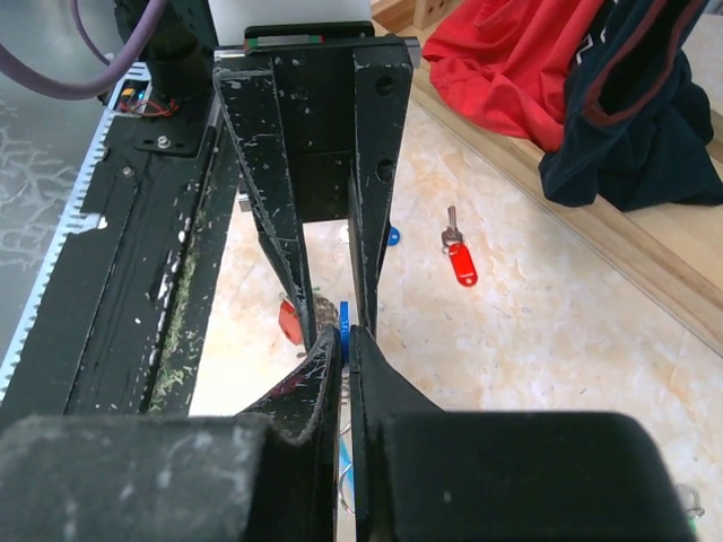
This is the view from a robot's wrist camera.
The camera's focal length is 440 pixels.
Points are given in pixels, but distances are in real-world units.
Work out how far pixel column 245, row 54 is from pixel column 471, row 29.
It comes to 42.7 cm.
Work out how far pixel column 658, row 229 is from pixel column 628, row 448.
It comes to 55.2 cm.
Work out how far pixel column 114, row 405 is from pixel column 699, row 81.
It comes to 80.6 cm.
How far into the scene is pixel column 628, row 448, counting from the camera?
3.6 cm.
